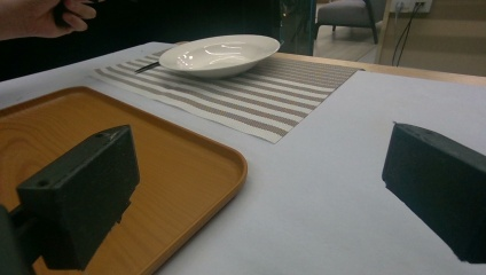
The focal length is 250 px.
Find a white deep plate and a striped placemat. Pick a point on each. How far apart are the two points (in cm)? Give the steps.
White deep plate: pixel (214, 57), depth ≈ 49.5 cm
Striped placemat: pixel (260, 101), depth ≈ 33.4 cm
Gap across the image ≈ 13.5 cm
Depth gap = 49.5 - 33.4 = 16.1 cm
Distance = sqrt(gap across the image^2 + depth gap^2) = sqrt(13.5^2 + 16.1^2) = 21.0 cm
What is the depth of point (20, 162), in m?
0.258
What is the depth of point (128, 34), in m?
0.818
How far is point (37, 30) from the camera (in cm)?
38.8
